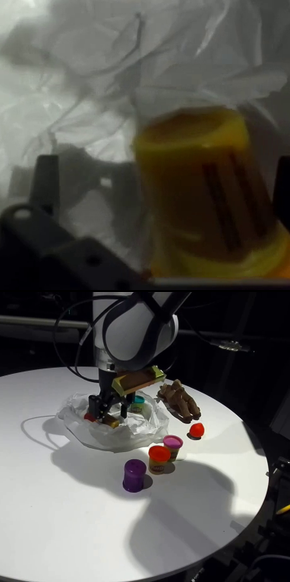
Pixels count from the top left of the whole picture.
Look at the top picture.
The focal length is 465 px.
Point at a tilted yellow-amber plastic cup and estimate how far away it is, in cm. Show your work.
Location: (210, 205)
Endpoints: (147, 208), (267, 191)
Apparent span = √((267 - 147)² + (208 - 191)²) = 121 px
Physical span ≈ 3.7 cm
Depth = focal length × physical span / apparent span = 465 × 3.7 / 121 = 14.2 cm
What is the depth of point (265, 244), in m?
0.138
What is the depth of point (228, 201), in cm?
13.7
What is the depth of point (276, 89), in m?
0.145
